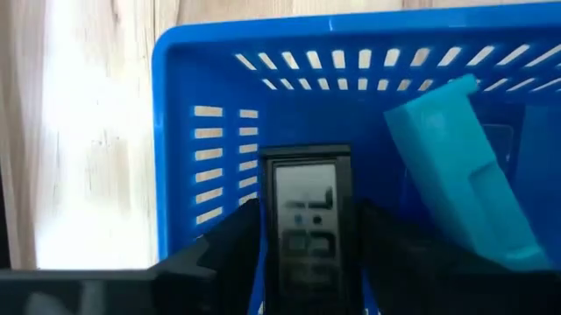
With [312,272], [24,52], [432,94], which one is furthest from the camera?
[24,52]

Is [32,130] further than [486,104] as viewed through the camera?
Yes

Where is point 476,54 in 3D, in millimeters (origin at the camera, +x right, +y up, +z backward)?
(47, 26, -69)

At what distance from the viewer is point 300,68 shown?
90 millimetres

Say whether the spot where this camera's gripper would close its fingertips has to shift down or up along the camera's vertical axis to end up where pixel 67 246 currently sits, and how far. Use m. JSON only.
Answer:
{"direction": "down", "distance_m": 0.034}

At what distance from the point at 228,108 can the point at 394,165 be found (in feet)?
0.227

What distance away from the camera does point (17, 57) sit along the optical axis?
0.537ft

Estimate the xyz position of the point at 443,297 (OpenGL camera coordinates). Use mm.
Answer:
(32, -28, -57)

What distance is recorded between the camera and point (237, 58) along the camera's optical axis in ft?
0.268

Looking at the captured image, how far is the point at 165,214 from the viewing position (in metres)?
0.080

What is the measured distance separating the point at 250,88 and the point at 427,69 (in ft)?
0.204

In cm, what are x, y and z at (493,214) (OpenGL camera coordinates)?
(4.6, -1.2, -6.1)

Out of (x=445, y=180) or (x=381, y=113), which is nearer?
(x=445, y=180)

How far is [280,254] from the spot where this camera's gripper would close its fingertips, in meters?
0.021

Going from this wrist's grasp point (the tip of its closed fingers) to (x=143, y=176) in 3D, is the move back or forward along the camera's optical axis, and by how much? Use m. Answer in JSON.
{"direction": "forward", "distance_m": 0.042}

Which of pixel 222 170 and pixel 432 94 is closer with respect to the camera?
pixel 432 94

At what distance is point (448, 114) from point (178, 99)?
68mm

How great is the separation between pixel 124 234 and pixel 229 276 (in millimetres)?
126

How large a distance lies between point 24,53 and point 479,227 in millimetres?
229

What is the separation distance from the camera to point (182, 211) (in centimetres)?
8.6

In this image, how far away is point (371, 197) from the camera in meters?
0.120

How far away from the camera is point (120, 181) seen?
156 millimetres

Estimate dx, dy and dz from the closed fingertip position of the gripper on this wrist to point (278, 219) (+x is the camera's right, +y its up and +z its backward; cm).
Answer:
(-1.2, -0.2, 1.1)

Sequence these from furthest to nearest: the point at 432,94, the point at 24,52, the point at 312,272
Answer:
1. the point at 24,52
2. the point at 312,272
3. the point at 432,94

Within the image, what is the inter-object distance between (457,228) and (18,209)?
0.240 meters

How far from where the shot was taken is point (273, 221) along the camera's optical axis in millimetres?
99

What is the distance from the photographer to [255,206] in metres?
0.097
